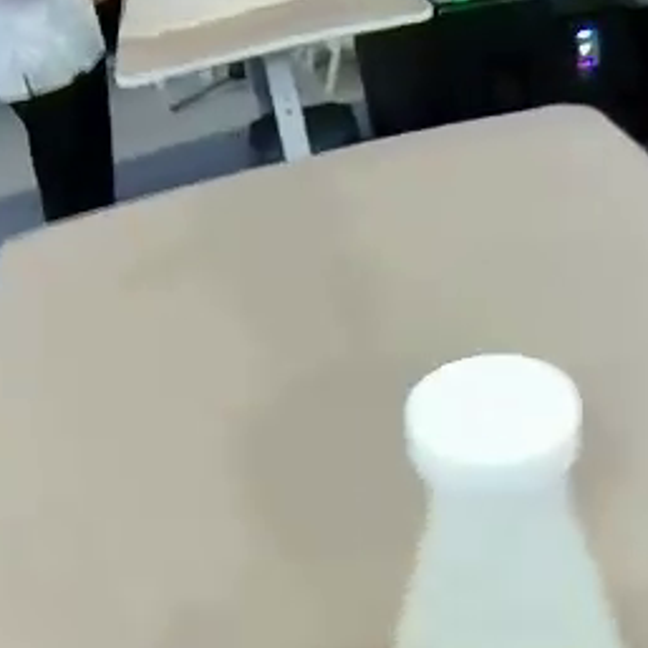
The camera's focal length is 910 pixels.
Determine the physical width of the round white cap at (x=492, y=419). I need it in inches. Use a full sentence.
Side to side, the width of the round white cap at (x=492, y=419) is about 2.0 inches.
